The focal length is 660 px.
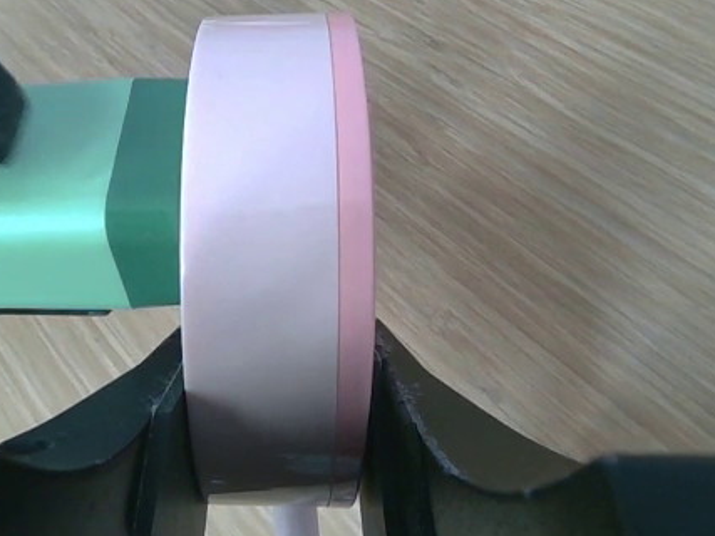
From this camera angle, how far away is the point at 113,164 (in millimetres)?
103

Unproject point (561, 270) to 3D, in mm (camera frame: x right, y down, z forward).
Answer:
(76, 1, 255)

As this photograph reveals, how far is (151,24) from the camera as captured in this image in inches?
14.43

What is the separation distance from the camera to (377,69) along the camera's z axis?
0.30m

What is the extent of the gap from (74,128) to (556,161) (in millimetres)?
199

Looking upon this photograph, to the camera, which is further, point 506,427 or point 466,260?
point 466,260

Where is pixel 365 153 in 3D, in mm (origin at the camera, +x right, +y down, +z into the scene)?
(1, -17, 96)

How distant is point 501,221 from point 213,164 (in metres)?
0.19

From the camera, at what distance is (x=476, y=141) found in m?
0.28

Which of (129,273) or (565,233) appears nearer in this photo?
(129,273)

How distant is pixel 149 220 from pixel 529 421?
190 mm

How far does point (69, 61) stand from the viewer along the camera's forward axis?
391 millimetres

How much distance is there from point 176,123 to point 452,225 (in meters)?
0.18

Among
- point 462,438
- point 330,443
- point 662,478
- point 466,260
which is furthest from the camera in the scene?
point 466,260

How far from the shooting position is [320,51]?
0.10 metres

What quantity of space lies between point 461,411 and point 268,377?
0.03 m

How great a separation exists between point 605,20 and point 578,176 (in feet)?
0.21

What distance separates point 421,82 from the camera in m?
0.29

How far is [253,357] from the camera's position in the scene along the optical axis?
0.313 feet

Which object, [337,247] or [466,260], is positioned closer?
[337,247]

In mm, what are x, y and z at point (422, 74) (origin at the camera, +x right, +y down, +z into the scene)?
(28, -85, 291)

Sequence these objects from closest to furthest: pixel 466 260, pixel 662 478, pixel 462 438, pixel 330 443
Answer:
1. pixel 662 478
2. pixel 462 438
3. pixel 330 443
4. pixel 466 260

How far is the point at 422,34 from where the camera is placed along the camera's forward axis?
0.29m
